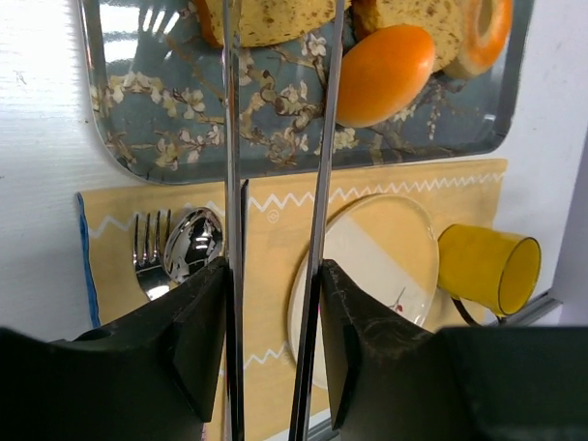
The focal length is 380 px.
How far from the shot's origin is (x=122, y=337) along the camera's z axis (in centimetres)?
7.2

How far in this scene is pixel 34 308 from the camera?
21.9 centimetres

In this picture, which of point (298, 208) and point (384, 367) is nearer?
point (384, 367)

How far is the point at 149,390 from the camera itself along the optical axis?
0.213ft

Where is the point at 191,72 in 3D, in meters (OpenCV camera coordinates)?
(-0.065, -0.093, 0.237)

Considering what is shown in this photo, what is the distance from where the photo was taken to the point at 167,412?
7.5 centimetres

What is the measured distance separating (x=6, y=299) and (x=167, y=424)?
0.631 feet

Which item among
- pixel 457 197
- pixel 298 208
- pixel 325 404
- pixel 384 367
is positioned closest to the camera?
pixel 384 367

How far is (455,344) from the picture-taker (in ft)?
0.114

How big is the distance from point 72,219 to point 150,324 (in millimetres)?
172

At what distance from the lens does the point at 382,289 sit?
0.399 m

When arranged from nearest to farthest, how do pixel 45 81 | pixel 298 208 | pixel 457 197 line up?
pixel 45 81
pixel 298 208
pixel 457 197

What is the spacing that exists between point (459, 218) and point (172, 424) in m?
0.447

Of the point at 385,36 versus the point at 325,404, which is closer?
the point at 385,36

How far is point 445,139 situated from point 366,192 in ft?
0.400

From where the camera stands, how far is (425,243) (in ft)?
1.390

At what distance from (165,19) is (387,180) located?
0.771ft

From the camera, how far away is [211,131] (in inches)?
10.00

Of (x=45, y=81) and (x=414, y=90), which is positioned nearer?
(x=45, y=81)

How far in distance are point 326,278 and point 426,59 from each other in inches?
7.73

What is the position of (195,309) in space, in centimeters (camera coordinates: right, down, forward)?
(-2.5, 2.3, 9.5)

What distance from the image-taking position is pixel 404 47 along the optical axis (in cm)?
25.0

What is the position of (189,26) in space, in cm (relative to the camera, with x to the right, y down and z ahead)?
(-6.4, -11.8, 22.9)
